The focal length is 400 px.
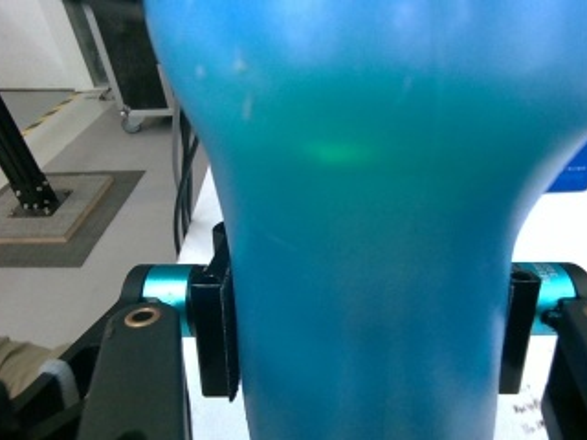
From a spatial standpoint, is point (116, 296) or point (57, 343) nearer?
point (57, 343)

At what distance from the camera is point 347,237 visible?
5.5 centimetres

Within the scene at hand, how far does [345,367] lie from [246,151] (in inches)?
1.48

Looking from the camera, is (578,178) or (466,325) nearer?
(466,325)

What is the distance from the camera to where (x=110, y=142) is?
1.984 meters

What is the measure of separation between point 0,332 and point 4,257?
1.111ft

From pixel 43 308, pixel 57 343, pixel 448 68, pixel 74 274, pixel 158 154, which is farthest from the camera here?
pixel 158 154

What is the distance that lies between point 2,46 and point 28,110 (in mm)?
391

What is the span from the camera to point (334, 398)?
0.067 m

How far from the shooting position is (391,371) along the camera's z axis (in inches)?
2.49

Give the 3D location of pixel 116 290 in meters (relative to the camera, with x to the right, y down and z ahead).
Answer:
(-0.513, 0.205, 1.168)

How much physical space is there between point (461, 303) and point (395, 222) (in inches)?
0.75

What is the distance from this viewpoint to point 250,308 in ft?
0.232

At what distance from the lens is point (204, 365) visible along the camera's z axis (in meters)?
0.084

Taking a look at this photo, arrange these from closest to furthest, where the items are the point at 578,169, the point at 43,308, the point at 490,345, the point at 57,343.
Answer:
1. the point at 490,345
2. the point at 578,169
3. the point at 57,343
4. the point at 43,308

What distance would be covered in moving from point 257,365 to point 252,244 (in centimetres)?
2.5

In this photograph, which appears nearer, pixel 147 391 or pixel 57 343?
pixel 147 391

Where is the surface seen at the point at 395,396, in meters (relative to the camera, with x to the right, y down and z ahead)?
(0.017, 0.029, 0.065)

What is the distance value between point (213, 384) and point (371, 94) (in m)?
0.069

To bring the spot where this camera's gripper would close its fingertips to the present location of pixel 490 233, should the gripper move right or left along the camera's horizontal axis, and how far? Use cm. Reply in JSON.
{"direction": "right", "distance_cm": 1.7}

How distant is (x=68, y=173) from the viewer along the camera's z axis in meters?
1.700

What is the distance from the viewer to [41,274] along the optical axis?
123.8cm

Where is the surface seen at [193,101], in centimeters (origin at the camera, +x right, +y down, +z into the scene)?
(-1.3, -1.6, 5.4)

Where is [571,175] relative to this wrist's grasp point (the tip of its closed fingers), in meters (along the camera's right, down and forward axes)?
(0.257, -0.050, 0.264)

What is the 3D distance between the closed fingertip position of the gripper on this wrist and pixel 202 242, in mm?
268

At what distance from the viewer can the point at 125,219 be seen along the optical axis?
4.768ft

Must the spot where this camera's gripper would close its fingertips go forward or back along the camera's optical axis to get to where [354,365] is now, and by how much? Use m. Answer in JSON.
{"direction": "back", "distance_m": 0.048}
